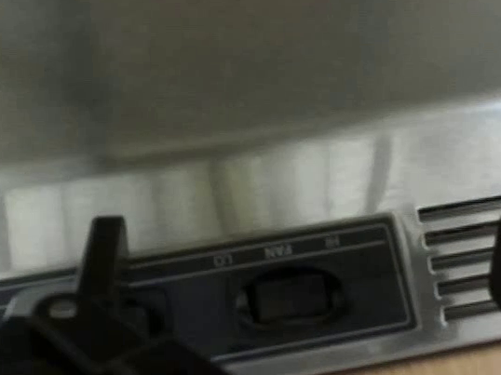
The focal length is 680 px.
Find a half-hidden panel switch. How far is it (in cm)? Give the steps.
Location: (294, 296)
Opposite edges: (235, 304), (343, 289)
Apparent span = √((343 − 235)² + (304 − 289)²) = 109 px
True span ≈ 2.8 cm
Depth = focal length × true span / apparent span = 680 × 2.8 / 109 = 17.5 cm
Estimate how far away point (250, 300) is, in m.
0.175
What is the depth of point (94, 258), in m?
0.134
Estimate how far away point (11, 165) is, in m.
0.176
